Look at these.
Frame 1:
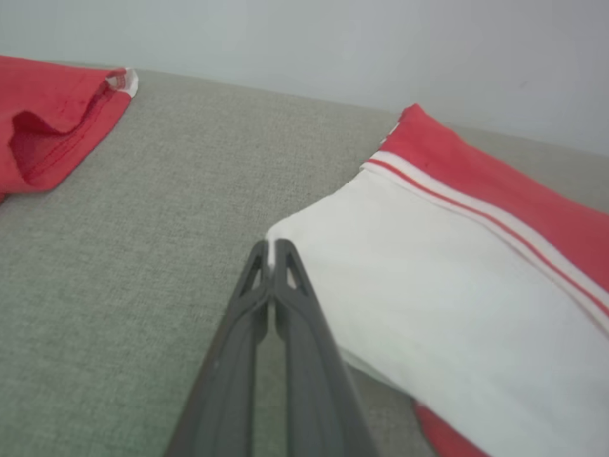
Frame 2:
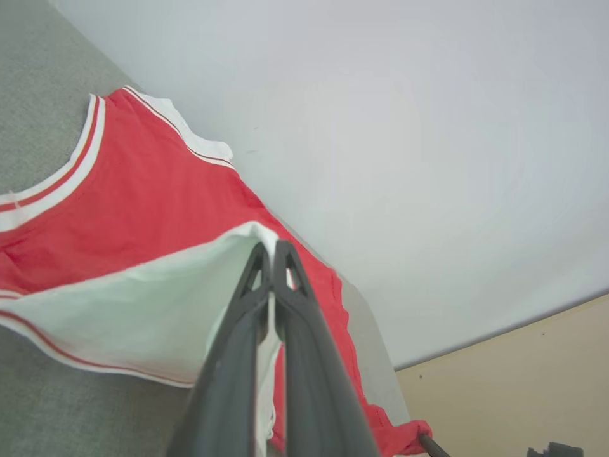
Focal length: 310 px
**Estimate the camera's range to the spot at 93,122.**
0.266 meters.

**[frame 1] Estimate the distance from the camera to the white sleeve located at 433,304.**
0.151 meters.

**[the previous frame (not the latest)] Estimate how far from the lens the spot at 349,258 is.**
0.157 meters.

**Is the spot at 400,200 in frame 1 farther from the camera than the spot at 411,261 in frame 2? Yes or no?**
No.

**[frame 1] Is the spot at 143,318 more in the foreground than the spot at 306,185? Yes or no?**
Yes.

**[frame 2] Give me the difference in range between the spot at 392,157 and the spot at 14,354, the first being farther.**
0.569 meters.

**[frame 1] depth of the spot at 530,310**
0.155 meters.

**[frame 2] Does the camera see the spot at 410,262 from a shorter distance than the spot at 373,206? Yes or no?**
No.

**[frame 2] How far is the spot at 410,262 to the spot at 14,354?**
0.916 meters.

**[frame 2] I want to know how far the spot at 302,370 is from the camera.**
0.064 meters.

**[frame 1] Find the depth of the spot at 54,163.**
0.157 meters.

